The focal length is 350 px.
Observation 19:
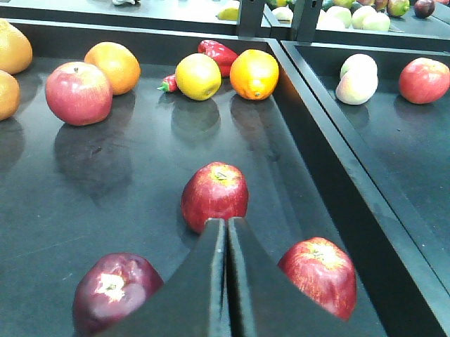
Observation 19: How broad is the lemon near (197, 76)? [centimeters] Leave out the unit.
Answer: 8.4
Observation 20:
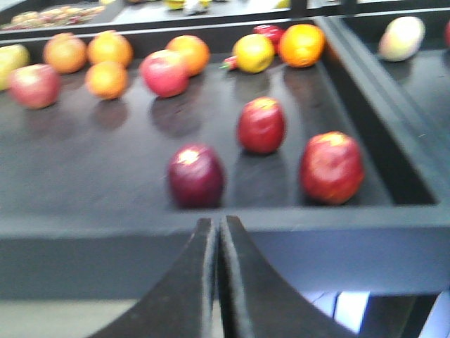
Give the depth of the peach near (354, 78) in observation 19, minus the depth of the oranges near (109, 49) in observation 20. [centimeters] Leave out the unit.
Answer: -19.0
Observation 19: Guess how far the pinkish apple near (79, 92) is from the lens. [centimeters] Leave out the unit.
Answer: 50.5
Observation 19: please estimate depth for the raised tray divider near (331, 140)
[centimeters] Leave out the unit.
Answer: 47.3
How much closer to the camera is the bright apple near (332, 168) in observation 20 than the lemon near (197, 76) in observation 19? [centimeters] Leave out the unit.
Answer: 21.7
